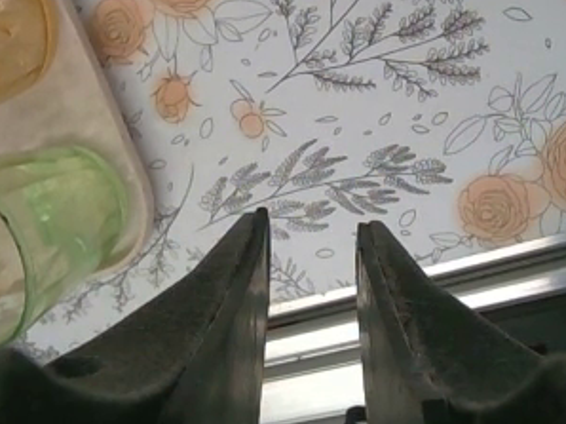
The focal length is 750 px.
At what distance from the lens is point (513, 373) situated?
7.5 cm

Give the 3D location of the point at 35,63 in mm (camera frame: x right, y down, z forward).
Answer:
(-106, -64, 319)

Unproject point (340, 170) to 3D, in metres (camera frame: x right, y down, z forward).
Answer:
(0.023, -0.017, 0.301)

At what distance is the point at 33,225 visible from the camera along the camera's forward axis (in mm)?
276

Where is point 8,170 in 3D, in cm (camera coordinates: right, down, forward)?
(-10.4, -1.6, 28.9)

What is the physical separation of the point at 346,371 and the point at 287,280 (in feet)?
0.154

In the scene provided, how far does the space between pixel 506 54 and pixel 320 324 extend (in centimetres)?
13.9

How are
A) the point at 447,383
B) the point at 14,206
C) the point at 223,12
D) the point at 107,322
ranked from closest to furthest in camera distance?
the point at 447,383 < the point at 14,206 < the point at 223,12 < the point at 107,322

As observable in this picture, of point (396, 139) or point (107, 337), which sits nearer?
point (107, 337)

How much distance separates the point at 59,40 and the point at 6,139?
0.060m

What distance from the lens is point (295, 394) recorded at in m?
0.343

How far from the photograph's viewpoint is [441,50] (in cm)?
27.1

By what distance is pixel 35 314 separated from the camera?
0.284 m

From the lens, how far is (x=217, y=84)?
31.0 cm

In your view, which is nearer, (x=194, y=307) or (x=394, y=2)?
(x=194, y=307)

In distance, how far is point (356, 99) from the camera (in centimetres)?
29.0

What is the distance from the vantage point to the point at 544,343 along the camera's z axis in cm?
28.3

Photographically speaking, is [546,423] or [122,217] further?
[122,217]

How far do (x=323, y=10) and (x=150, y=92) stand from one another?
3.43 inches

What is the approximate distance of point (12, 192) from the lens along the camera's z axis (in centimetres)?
27.6

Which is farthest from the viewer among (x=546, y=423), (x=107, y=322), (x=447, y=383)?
(x=107, y=322)

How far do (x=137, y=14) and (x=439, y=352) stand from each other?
0.265 meters

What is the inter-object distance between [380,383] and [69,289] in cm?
22.7
